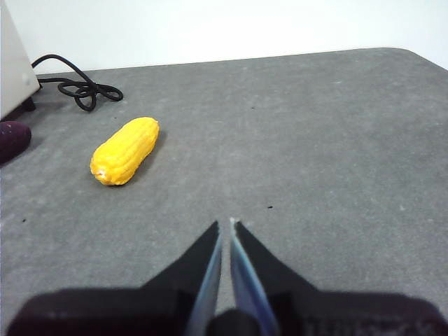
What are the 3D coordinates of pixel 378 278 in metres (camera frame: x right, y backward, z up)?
(0.111, -0.237, -0.083)

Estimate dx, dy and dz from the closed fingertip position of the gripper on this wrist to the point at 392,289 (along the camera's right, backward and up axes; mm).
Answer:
(117, -95, -63)

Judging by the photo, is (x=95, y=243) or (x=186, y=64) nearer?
(x=95, y=243)

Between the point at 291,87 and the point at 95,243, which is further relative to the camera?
the point at 291,87

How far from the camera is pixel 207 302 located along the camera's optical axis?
0.303 ft

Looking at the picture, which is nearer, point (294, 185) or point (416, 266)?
point (416, 266)

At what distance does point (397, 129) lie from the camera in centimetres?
41.8

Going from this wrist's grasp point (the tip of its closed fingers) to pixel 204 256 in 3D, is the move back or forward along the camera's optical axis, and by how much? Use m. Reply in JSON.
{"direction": "back", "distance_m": 0.038}

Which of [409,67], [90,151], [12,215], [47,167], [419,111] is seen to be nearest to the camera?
[12,215]

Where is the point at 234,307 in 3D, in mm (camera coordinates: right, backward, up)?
(3, -220, -98)

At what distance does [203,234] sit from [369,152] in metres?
0.32

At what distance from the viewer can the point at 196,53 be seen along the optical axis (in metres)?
0.74

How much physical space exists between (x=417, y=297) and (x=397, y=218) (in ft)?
0.26

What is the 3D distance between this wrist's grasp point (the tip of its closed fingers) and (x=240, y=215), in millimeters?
169

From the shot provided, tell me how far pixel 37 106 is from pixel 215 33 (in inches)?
15.50

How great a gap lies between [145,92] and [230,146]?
26.9 cm

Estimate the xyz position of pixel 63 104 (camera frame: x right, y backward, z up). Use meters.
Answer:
(-0.298, -0.568, 0.112)

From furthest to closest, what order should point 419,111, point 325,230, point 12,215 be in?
point 419,111, point 12,215, point 325,230

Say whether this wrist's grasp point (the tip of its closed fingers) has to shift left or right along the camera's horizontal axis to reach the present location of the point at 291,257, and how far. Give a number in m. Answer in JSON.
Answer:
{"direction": "right", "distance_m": 0.050}

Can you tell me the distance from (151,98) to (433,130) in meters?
0.44

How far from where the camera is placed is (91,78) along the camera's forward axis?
687 mm

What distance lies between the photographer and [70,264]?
265 mm

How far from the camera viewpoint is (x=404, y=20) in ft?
2.33

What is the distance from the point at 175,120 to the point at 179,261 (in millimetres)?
411

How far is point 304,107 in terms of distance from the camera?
1.619ft

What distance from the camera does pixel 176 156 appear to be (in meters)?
0.40

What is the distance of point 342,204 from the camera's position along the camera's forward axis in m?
0.31
